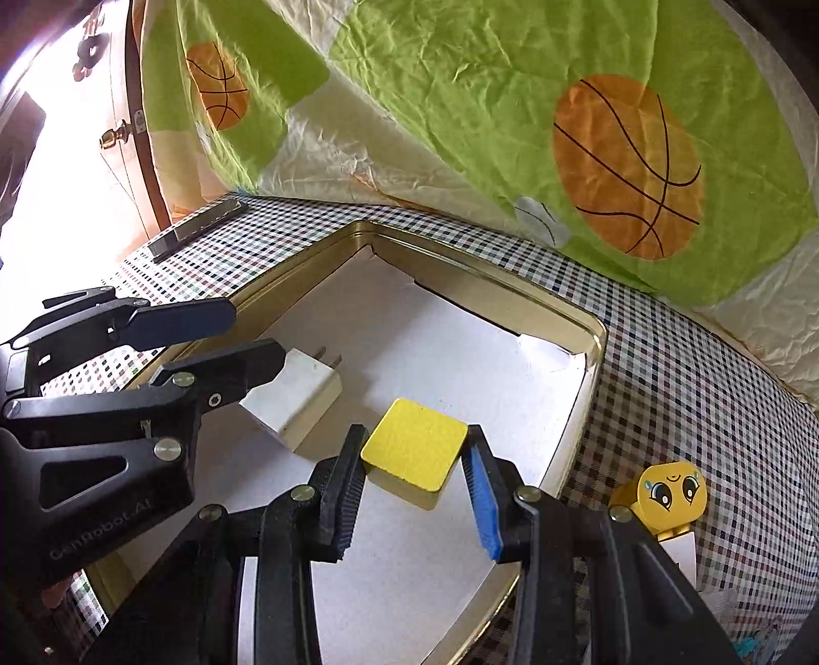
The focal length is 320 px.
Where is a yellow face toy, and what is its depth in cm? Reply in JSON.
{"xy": [661, 509], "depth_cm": 10.9}
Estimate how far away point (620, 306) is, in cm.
25.8
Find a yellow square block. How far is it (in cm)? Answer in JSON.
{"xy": [416, 444], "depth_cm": 10.2}
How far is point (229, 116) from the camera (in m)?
0.287
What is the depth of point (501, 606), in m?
0.074
